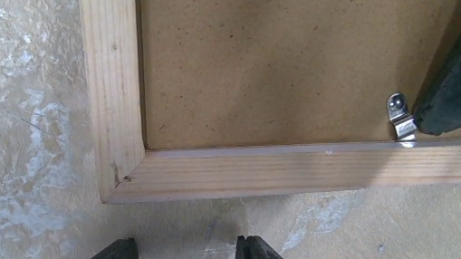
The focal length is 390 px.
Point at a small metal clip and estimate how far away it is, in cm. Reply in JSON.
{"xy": [402, 119], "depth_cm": 13.9}
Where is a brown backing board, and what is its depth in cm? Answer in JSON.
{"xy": [284, 41], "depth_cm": 12.6}
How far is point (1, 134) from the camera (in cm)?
13.0
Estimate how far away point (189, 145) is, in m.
0.131
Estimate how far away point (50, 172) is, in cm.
13.7
